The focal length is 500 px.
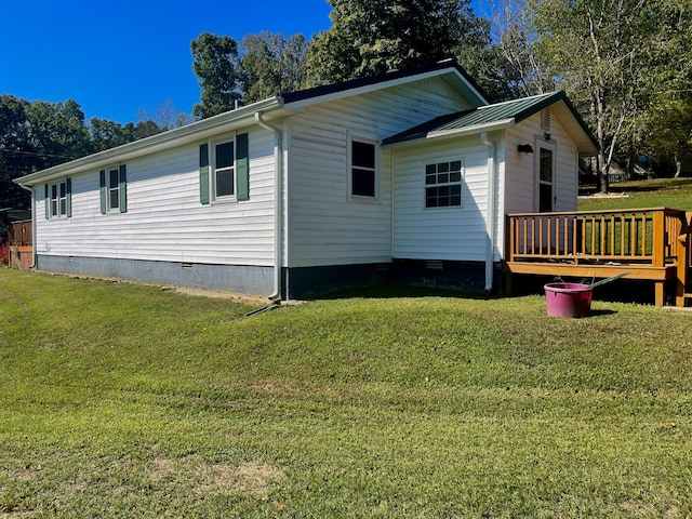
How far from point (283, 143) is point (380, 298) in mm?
3141

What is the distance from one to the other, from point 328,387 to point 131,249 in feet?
32.6

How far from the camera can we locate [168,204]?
11.6 meters

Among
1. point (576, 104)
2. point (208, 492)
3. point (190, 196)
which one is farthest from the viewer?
point (576, 104)

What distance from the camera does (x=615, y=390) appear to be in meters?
4.33

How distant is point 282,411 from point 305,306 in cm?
369

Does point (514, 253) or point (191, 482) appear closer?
point (191, 482)

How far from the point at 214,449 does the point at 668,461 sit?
307 cm

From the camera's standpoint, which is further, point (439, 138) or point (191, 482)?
point (439, 138)

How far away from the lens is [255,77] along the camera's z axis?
43531 millimetres

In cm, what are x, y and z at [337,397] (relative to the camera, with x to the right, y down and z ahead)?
(-8, 130, 469)

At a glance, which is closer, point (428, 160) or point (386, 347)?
point (386, 347)

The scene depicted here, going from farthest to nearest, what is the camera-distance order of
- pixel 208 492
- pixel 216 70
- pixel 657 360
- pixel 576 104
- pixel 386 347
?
pixel 216 70
pixel 576 104
pixel 386 347
pixel 657 360
pixel 208 492

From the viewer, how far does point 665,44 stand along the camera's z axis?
67.4 ft

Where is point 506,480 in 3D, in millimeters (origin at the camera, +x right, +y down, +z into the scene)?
(962, 1325, 2973)

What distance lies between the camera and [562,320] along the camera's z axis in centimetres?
600

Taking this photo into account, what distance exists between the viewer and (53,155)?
4106 cm

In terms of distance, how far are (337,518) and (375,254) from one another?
7.61 metres

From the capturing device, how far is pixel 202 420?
4336 mm

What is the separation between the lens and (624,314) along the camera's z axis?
633cm

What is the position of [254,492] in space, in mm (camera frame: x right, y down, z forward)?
(-549, 1400, 2980)

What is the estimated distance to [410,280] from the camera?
10.1m

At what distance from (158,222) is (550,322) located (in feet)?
30.8
